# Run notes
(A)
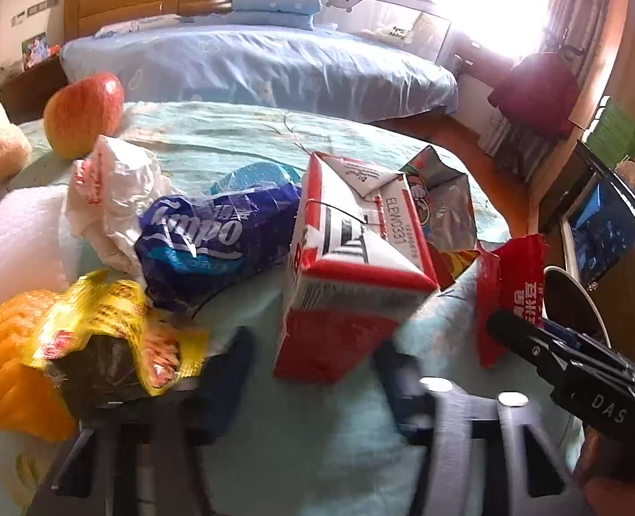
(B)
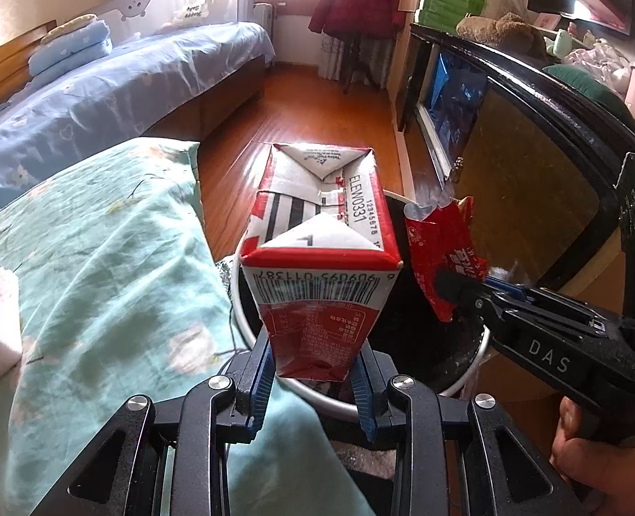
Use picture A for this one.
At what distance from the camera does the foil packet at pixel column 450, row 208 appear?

0.117 m

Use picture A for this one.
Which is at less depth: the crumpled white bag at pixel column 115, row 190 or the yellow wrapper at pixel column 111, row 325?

the yellow wrapper

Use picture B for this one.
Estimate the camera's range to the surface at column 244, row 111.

1.358 m

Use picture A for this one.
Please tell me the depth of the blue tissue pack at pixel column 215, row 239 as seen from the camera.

0.112 m

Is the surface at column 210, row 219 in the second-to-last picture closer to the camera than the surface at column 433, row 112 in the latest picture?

yes

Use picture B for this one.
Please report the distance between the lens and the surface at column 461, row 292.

0.141 m

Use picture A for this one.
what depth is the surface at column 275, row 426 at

0.100 m

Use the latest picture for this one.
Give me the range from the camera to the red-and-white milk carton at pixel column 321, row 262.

0.057 m

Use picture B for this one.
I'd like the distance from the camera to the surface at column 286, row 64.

2.022 m

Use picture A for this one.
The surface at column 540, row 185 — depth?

1.405 m

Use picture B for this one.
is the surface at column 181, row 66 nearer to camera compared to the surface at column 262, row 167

yes

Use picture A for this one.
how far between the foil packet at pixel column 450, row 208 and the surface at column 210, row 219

0.108 m

